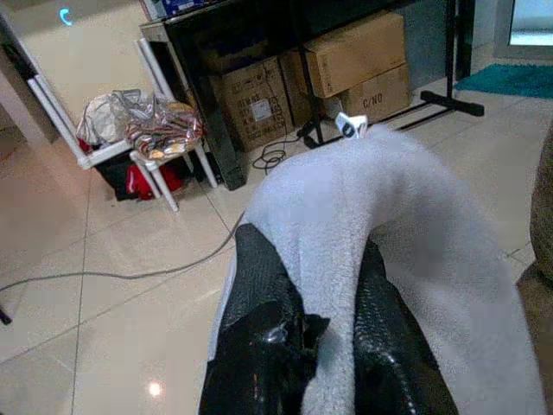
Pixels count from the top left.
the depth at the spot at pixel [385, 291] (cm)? The spot at pixel [385, 291] sits about 6.6 cm away.
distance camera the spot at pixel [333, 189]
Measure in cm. Around 7.2 cm.
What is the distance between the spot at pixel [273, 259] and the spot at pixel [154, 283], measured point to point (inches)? I'd say 45.7 in.
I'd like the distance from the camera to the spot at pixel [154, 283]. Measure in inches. About 44.6 in from the camera.
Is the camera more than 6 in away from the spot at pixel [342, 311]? no
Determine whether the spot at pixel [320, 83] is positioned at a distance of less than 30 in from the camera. no
